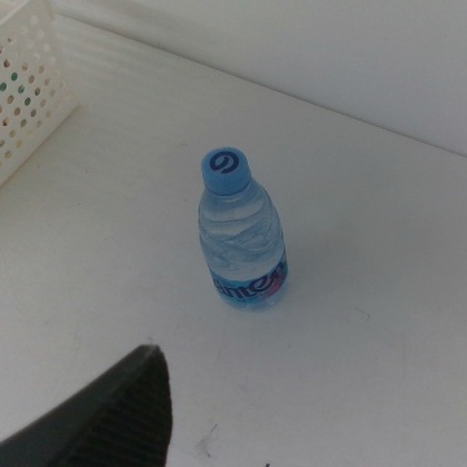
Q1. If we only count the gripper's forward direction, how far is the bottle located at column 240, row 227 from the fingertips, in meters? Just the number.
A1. 0.300

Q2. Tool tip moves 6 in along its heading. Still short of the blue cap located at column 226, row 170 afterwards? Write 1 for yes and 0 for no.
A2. 1

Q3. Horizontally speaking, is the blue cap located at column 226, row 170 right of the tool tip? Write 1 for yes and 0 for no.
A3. 0

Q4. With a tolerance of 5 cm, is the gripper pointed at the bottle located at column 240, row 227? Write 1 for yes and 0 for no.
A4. 0

